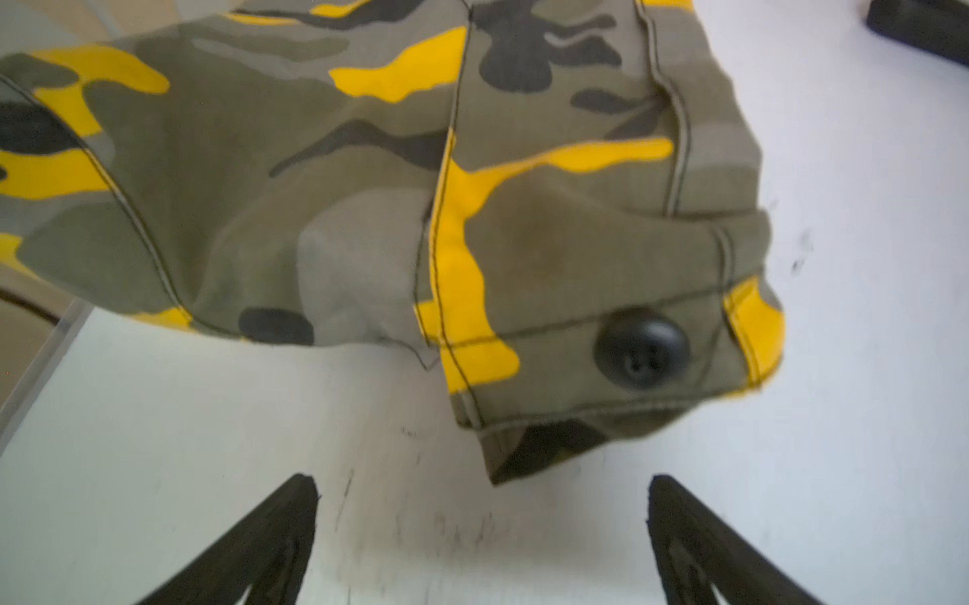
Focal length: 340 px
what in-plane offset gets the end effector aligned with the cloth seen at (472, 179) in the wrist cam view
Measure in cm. left 0.2, then up 7.1
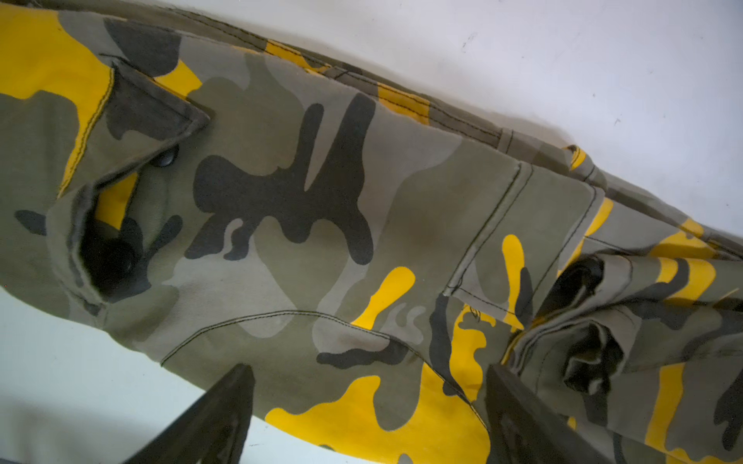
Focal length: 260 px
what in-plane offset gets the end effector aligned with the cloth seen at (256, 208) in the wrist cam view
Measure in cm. left 6.2, then up 3.3
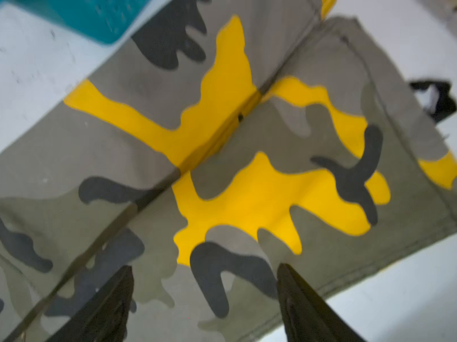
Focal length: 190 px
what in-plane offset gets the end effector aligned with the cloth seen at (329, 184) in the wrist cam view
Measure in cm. right 10.3, then up 0.5
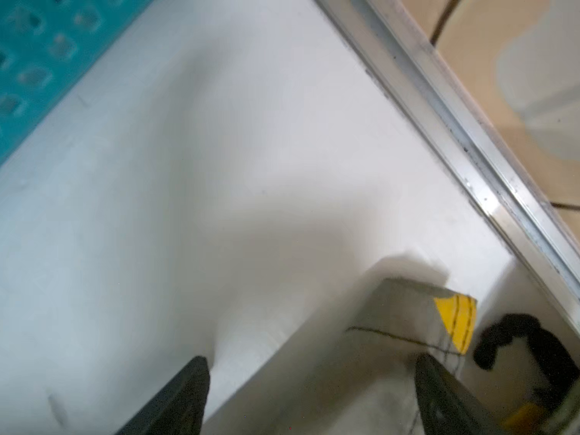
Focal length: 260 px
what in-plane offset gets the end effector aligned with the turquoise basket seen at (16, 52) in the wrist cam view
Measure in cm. left 8.0, then up 9.5
